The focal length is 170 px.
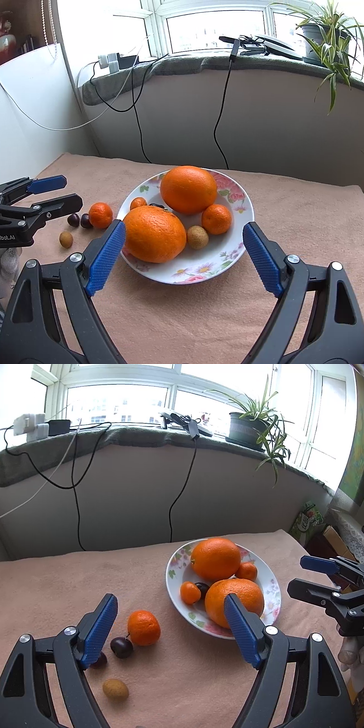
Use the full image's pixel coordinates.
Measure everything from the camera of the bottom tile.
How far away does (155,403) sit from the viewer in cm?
83.5

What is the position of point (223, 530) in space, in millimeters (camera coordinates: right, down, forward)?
(142, -52, 574)

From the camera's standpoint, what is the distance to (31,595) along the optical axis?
174mm

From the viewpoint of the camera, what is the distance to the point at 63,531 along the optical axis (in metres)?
0.35

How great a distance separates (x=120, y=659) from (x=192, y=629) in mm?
97

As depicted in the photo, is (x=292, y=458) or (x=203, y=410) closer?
(x=203, y=410)

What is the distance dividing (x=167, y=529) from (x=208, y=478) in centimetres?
18.0

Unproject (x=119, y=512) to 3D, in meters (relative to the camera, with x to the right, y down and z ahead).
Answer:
(-0.148, -0.081, 0.387)

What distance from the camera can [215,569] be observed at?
22.9cm

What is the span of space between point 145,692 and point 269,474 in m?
0.64

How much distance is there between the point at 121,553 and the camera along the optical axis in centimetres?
28.2

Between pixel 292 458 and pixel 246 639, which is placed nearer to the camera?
pixel 246 639

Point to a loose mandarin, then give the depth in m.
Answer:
[143, 627], 0.158 m

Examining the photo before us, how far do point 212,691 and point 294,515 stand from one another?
844 millimetres

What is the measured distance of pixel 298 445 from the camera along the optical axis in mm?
1377

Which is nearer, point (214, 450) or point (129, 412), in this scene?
point (214, 450)

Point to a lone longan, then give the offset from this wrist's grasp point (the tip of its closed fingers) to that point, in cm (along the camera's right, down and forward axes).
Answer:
(115,689), offset (-5.2, 9.8, -1.8)

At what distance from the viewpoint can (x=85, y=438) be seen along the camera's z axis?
0.834ft

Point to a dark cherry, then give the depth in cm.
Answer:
[202, 589], 22.1 cm

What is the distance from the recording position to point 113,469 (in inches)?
12.56
